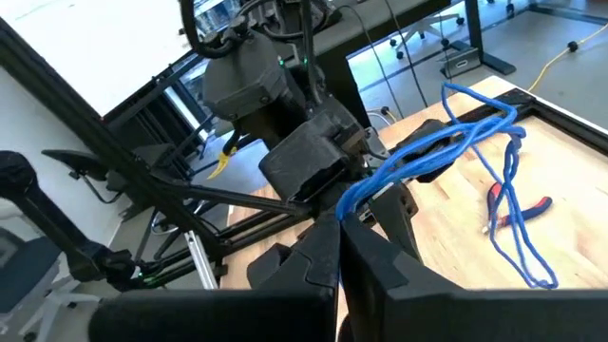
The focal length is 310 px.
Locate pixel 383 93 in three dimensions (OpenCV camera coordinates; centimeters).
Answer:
(60.6, -64.7, 253.1)

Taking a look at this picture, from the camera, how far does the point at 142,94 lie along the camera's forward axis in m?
2.566

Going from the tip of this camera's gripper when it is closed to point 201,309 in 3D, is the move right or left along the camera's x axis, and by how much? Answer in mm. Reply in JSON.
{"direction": "left", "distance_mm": 23}

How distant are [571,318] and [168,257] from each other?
2.808 feet

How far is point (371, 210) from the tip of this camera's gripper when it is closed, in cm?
11.4

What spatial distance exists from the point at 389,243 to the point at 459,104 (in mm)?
744

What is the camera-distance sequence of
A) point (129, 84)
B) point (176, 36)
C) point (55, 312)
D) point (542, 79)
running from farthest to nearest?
1. point (176, 36)
2. point (129, 84)
3. point (55, 312)
4. point (542, 79)

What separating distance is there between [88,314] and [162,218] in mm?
776

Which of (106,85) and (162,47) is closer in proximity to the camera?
(106,85)

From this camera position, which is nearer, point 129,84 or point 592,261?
point 592,261

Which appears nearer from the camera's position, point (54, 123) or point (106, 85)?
point (106, 85)

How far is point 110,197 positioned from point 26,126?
1.109m

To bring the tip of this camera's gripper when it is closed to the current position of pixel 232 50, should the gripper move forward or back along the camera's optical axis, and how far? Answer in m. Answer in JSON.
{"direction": "forward", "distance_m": 0.123}

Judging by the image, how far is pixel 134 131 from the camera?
251.5 cm

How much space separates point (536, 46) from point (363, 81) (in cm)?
132.5

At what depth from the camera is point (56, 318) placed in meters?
2.140

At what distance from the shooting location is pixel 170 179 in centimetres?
59.7

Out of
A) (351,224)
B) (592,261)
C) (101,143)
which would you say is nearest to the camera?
(351,224)

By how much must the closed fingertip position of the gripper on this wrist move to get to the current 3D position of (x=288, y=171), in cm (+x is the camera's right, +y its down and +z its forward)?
(-2.4, -1.9, 8.9)

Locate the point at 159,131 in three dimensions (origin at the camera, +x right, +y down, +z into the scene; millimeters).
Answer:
(-1344, -361, 2724)

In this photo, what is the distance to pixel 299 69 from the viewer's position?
28.2 centimetres

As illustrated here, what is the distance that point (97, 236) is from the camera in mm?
2636

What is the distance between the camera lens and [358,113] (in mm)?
923

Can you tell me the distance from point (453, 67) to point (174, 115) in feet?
8.118

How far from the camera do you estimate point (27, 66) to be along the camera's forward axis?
0.439 m

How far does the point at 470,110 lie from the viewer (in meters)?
0.687

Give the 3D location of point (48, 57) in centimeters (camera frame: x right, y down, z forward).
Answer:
(-173.6, -76.1, 202.0)
